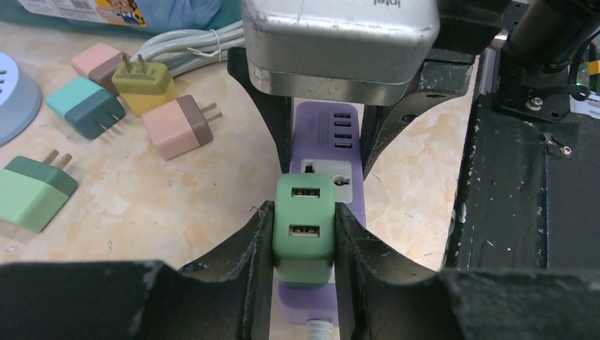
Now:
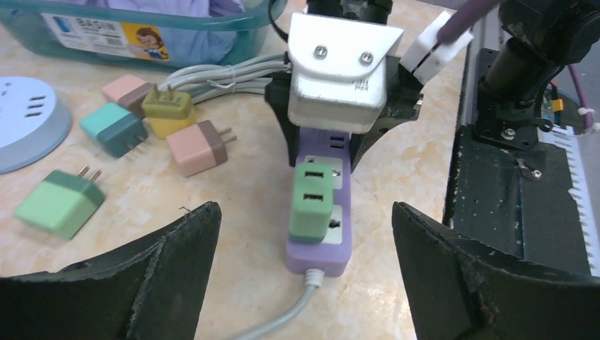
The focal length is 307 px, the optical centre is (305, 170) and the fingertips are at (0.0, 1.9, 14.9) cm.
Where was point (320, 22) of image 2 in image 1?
out of view
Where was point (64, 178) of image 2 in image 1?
[27, 165]
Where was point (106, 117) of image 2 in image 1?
[75, 93]
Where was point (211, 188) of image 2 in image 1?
[195, 172]
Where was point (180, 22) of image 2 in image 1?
out of view
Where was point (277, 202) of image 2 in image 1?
[269, 187]
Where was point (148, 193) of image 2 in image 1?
[126, 179]
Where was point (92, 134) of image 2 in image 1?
[60, 114]
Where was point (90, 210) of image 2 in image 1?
[62, 199]
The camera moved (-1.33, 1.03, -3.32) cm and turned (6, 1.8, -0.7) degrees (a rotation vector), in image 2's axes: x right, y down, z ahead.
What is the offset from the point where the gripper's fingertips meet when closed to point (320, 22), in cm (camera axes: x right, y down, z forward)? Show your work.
Same point in image 1: out of view, so can't triangulate
Estimated depth ≈ 13.3 cm
Right of the camera = (x - centre x) × depth / focal length = (320 - 305) × 13.3 / 307 = 0.6 cm
Down from the camera = (y - centre y) × depth / focal length = (22 - 170) × 13.3 / 307 = -6.4 cm
From the fingertips = (right, down, depth) - fingertips = (0.6, -6.4, 13.3) - (0.0, 1.9, 14.9) = (0.6, -8.3, -1.6) cm
Between the fingers? no
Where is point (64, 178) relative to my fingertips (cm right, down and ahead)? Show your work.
Same point in image 1: (27, 165)
Lens distortion: small
With the camera's turn undone = (27, 165) rotated by (-6, -1.8, 0.7) degrees = (8, 194)
Parallax in x = 8 - 64 = -56 px
Pixels from centre = 8 - 305 = -297 px
Depth = (focal length × move right - pixels from centre × move ahead) / parallax = (307 × (-1.33) - (-297) × (-3.32)) / (-56) = (-408.31 - 986.04) / (-56) = -1394.35 / (-56) = 24.9 cm
Right of the camera ≈ -19.9 cm
Down from the camera ≈ 0.7 cm
From the fingertips = (right, down, depth) - fingertips = (-19.9, 0.7, 24.9) - (0.0, 1.9, 14.9) = (-19.9, -1.2, 10.0) cm
Between the fingers? no
